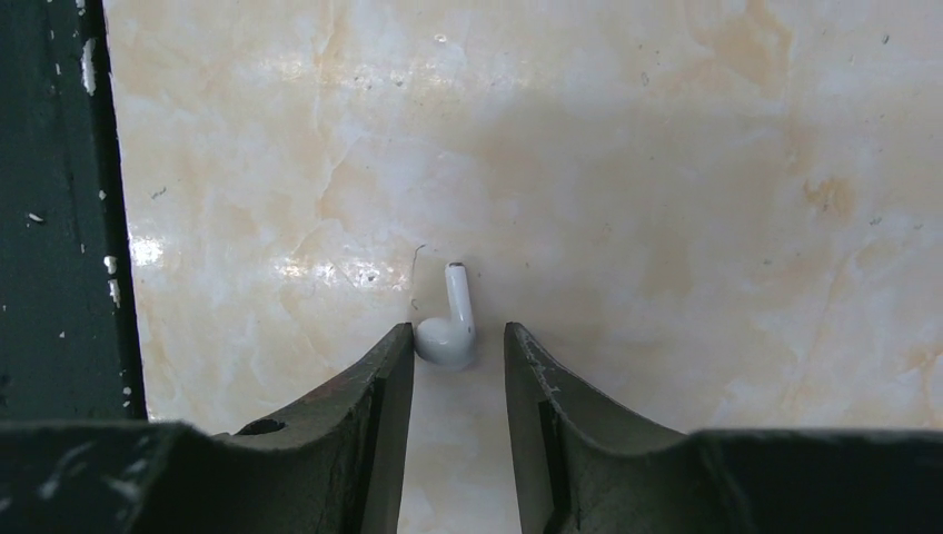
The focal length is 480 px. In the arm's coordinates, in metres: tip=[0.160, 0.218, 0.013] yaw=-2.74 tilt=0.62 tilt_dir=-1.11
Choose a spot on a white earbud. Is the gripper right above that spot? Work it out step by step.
White earbud: pixel (443, 334)
Where the gripper would land: (459, 332)
Gap right in the image ≈ -0.006 m
Gap up in the image ≈ -0.001 m
Image right, in the arm's axes = (cos(yaw), sin(yaw)) = (cos(-2.74), sin(-2.74)) = (-0.920, -0.391)
Image up, in the arm's axes = (-sin(yaw), cos(yaw)) = (0.391, -0.920)
Move = gap right × image right + gap up × image up = -0.006 × (-0.920, -0.391) + (-0.001) × (0.391, -0.920) = (0.005, 0.003) m
New position = tip + move = (0.160, 0.218) + (0.005, 0.003) = (0.165, 0.221) m
Distance to move = √(0.005² + 0.003²) = 0.006 m
Lined up (within 0.02 m)? 0.006 < 0.02, so yes
